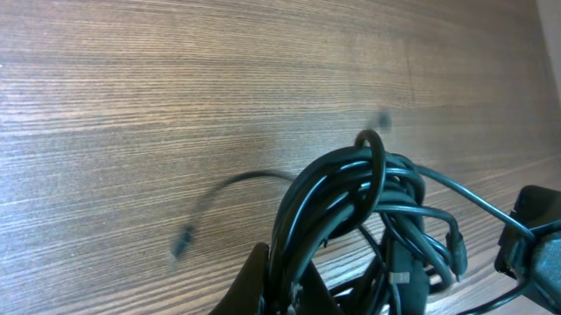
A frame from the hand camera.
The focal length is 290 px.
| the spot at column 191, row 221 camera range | 0.239 metres |
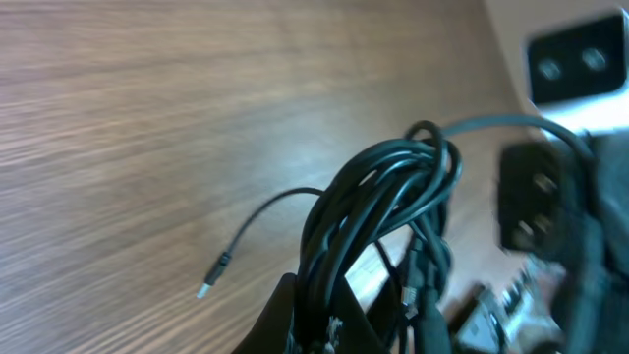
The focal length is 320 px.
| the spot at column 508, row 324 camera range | 0.498 metres |
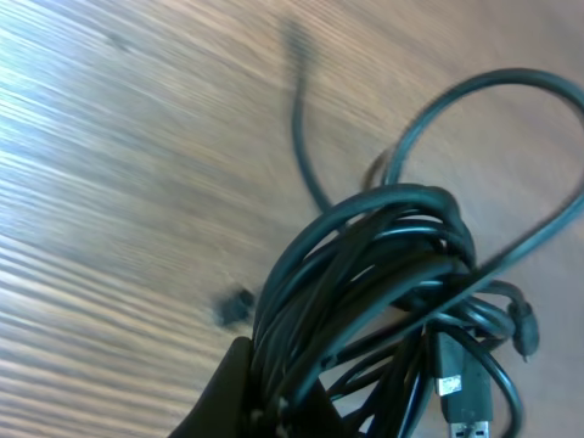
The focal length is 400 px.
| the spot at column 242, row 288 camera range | 0.210 metres |
